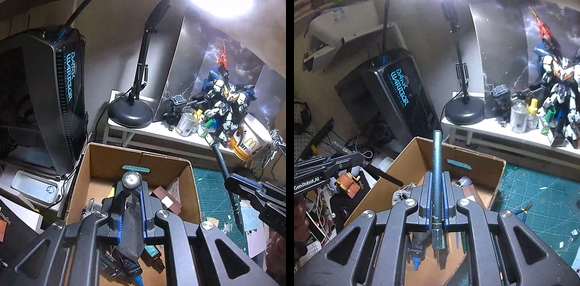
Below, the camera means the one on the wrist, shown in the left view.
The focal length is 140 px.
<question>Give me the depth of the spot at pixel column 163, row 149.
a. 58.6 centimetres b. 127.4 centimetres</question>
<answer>a. 58.6 centimetres</answer>
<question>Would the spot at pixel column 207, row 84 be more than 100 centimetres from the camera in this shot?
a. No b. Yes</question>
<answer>a. No</answer>
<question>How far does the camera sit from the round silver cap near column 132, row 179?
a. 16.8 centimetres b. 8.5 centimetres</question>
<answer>b. 8.5 centimetres</answer>
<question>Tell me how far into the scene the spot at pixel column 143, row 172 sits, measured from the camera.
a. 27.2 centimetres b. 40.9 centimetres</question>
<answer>b. 40.9 centimetres</answer>
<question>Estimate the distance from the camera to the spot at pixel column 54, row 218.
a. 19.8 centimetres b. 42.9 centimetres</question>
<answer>b. 42.9 centimetres</answer>
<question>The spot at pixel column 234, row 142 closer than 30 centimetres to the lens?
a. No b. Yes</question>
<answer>a. No</answer>
